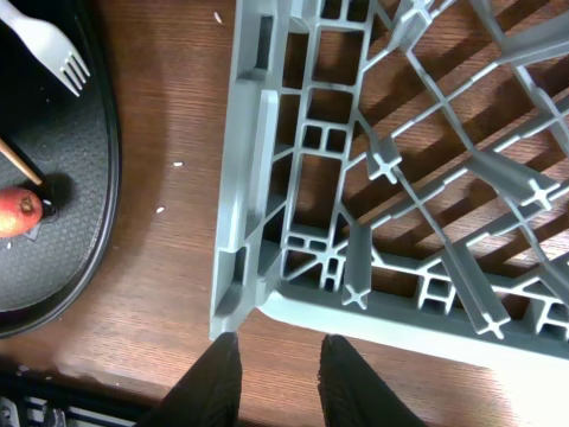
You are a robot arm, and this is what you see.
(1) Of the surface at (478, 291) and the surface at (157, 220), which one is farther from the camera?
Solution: surface at (157, 220)
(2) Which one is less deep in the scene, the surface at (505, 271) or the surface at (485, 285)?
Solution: surface at (485, 285)
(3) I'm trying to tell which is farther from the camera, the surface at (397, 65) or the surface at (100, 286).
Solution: surface at (100, 286)
